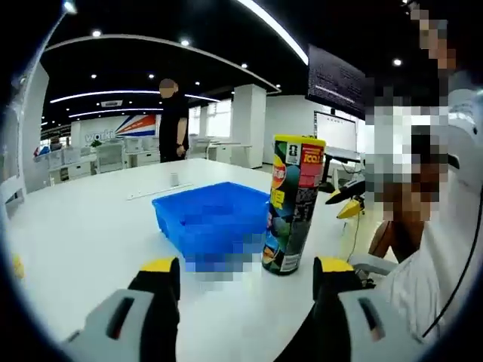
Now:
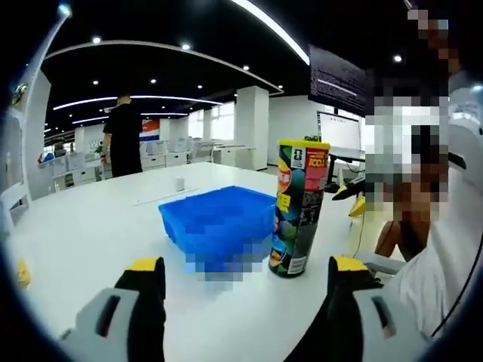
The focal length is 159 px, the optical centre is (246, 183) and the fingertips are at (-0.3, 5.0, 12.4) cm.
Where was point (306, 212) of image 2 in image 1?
[300, 209]
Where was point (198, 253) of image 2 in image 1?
[192, 249]
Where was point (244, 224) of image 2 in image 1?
[237, 221]
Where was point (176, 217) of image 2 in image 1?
[170, 212]
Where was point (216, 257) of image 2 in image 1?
[208, 254]
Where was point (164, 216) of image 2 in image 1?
[158, 210]
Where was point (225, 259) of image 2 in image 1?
[215, 258]
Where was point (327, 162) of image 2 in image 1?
[322, 160]
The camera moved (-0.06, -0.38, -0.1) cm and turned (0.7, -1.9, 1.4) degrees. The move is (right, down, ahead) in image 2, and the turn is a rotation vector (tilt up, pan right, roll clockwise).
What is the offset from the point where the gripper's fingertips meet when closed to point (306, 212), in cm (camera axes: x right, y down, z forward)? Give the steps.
In image 1: (300, 209)
Lens distortion: small
Corrected for the turn = (300, 209) rotated by (-0.7, 1.9, -1.4) degrees = (307, 210)
Disparity in y = 210 - 212 = -2 px, too small to triangulate
Depth by eye: about 19.2 cm
Right of the camera: about 7.7 cm
Down from the camera: about 3.7 cm
From the fingertips = (right, down, depth) - fingertips = (7.7, 3.7, 19.2) - (-0.3, 5.0, 12.4) = (8.0, -1.3, 6.8) cm
Between the fingers? no
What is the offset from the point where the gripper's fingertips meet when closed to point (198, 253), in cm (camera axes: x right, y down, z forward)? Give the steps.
In image 1: (192, 249)
Lens distortion: small
Corrected for the turn = (192, 249) rotated by (-0.7, 1.9, -1.4) degrees = (199, 252)
Disparity in x = 199 - 198 = 1 px, too small to triangulate
Depth by eye: about 23.6 cm
Right of the camera: about -7.9 cm
Down from the camera: about 11.4 cm
From the fingertips = (right, down, depth) - fingertips = (-7.9, 11.4, 23.6) - (-0.3, 5.0, 12.4) = (-7.6, 6.4, 11.2) cm
Between the fingers? no
